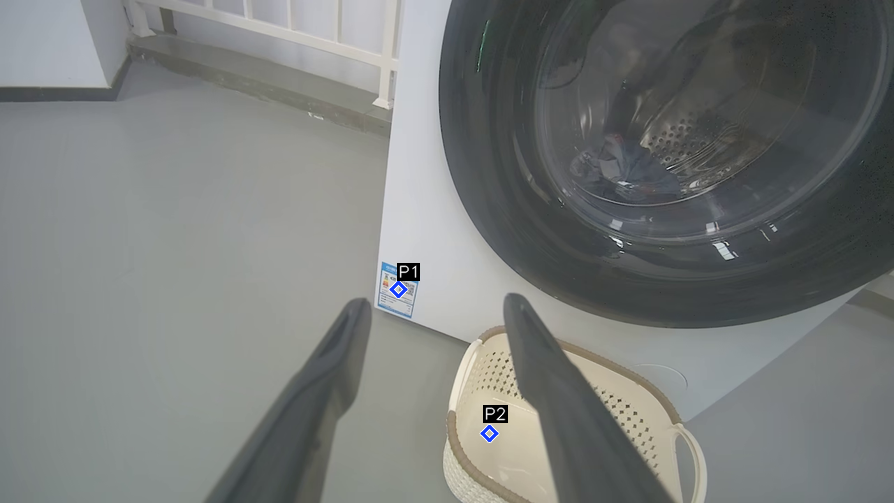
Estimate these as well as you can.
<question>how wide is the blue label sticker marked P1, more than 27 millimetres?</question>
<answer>Yes.</answer>
